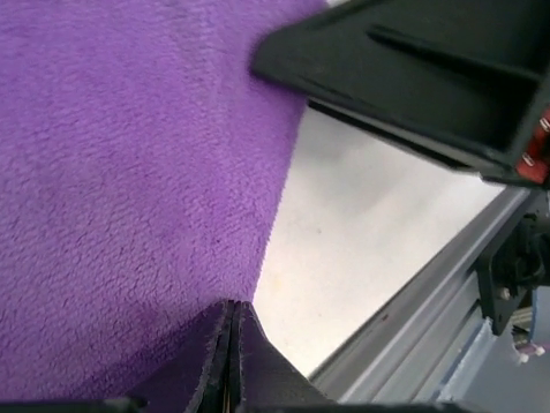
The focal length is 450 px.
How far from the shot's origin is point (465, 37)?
13.0cm

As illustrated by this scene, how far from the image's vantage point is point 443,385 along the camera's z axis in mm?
293

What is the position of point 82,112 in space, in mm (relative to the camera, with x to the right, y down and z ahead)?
(-50, -24, 116)

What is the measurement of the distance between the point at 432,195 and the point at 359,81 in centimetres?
17.7

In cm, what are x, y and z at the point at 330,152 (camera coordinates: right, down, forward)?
(2.5, -2.4, 20.7)

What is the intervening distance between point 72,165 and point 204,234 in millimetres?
44

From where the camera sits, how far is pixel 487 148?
0.121 metres

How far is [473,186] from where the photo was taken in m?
0.347

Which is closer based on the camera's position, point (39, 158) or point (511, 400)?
point (39, 158)

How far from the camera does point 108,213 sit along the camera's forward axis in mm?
121

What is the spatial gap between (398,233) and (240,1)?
0.520 ft

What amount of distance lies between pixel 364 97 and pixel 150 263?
0.079m

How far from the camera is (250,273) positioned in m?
0.153

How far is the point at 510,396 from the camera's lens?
0.402 metres

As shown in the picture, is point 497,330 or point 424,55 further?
point 497,330

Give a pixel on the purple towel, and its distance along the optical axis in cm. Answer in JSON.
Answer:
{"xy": [82, 152], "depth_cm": 11.6}

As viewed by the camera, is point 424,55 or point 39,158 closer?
point 39,158

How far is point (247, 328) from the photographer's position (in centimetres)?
11.5
